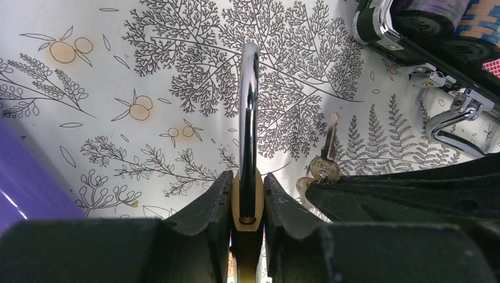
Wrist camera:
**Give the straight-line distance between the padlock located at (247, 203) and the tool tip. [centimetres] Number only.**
5.1

